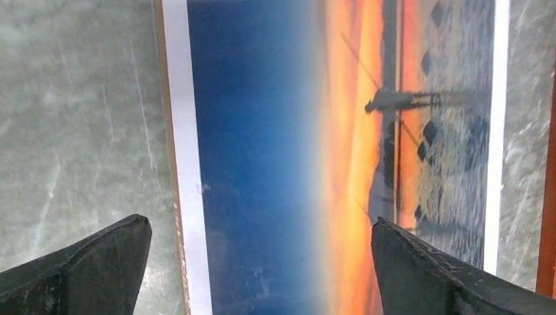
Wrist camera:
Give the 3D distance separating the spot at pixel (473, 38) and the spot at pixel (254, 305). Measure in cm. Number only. 29.5
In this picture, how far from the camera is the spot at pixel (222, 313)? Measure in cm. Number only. 31.8
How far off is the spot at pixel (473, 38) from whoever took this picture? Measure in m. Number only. 0.360
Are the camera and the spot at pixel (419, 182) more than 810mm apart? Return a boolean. False
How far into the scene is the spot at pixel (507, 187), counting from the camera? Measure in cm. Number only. 40.1
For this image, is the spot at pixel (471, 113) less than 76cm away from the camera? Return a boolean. True
